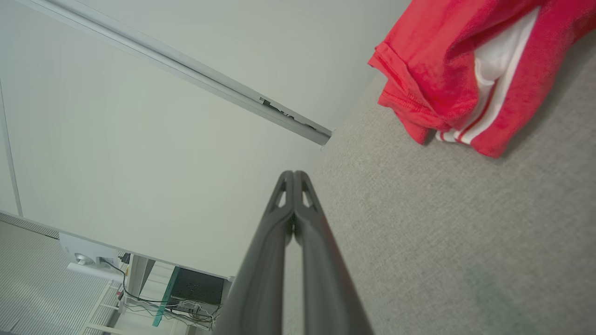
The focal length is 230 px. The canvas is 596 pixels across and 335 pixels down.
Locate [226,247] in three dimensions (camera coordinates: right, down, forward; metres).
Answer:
(-0.356, 0.417, 1.143)

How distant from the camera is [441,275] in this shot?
0.520 ft

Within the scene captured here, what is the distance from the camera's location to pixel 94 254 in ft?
3.496

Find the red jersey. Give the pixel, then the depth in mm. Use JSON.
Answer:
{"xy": [442, 70], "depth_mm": 152}

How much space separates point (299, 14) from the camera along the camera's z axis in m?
0.578

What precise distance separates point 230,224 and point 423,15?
1031mm

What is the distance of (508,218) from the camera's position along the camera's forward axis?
13.6 centimetres

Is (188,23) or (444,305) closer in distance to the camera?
(444,305)

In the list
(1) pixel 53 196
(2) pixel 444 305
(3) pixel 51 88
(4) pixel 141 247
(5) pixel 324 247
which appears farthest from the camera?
(4) pixel 141 247

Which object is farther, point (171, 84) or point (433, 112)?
point (171, 84)

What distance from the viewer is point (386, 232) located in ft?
0.705

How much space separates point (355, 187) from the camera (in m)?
0.288

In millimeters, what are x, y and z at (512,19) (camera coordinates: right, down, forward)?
(134, -90, 134)

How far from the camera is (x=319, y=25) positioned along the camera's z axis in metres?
0.592

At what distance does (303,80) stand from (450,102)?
0.562 meters

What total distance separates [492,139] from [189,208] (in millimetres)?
1047

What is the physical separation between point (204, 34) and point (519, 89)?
682mm

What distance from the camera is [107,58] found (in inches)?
25.19
